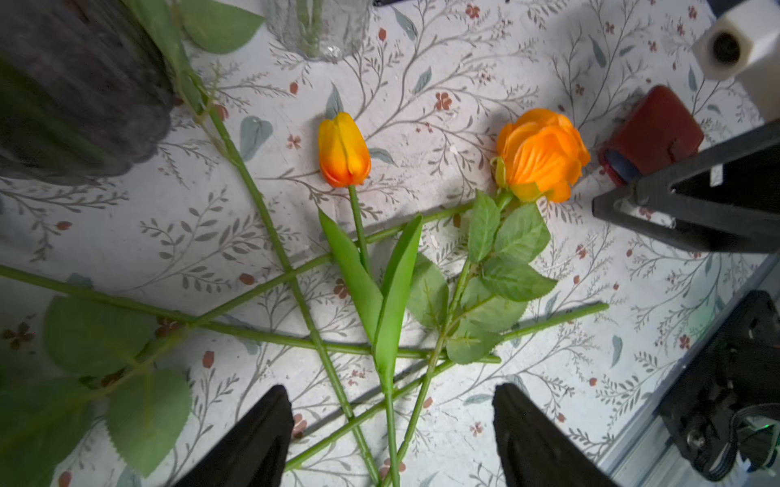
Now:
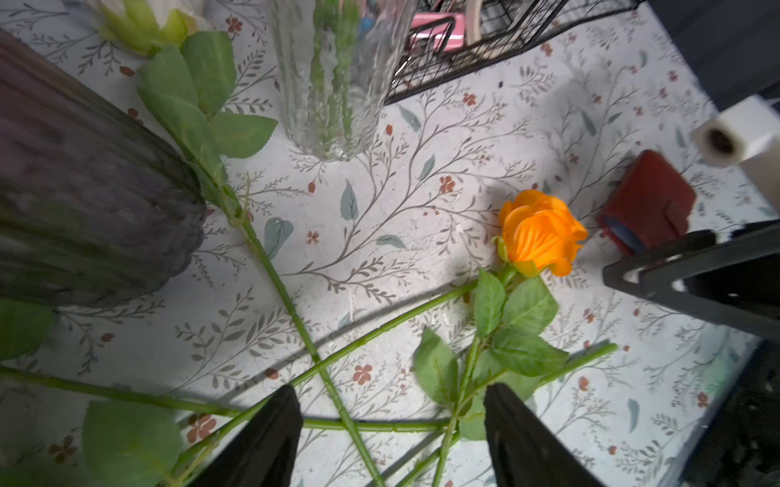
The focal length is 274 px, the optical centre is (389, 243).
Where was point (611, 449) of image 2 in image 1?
[591, 381]
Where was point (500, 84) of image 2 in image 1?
[507, 0]
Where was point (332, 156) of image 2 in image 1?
[317, 52]
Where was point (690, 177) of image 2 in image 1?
[699, 121]
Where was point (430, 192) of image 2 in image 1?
[424, 108]
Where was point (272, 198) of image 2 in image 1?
[249, 95]
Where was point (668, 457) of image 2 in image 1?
[645, 392]
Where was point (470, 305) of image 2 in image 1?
[461, 229]
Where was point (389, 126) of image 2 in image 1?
[382, 30]
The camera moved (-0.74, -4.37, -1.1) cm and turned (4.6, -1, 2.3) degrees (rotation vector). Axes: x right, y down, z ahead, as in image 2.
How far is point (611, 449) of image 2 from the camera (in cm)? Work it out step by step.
In image 1: (591, 381)
Lens distortion: small, but non-square pixels can throw off triangulation
Estimated depth ≈ 23.7 cm
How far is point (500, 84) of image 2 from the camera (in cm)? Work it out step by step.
In image 1: (507, 0)
Lens distortion: small, but non-square pixels can throw off triangulation
Estimated depth ≈ 27.9 cm
